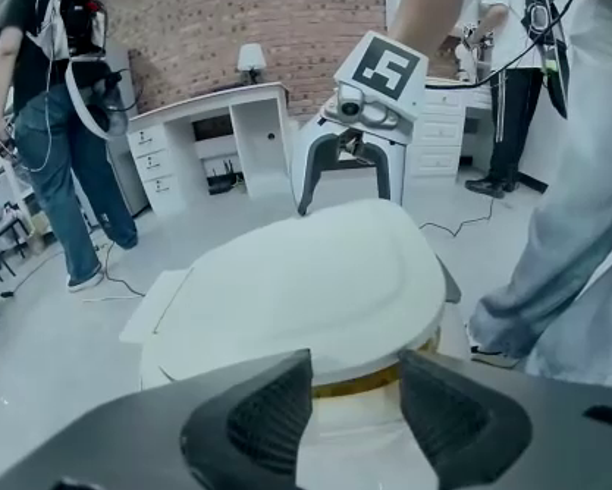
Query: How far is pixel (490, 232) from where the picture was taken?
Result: 869 millimeters
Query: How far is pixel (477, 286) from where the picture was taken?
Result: 634 millimeters
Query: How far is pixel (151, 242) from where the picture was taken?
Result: 1279 millimeters
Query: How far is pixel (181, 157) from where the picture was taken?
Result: 1622 millimeters
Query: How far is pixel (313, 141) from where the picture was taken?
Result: 222 millimeters
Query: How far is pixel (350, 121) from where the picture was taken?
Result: 201 millimeters
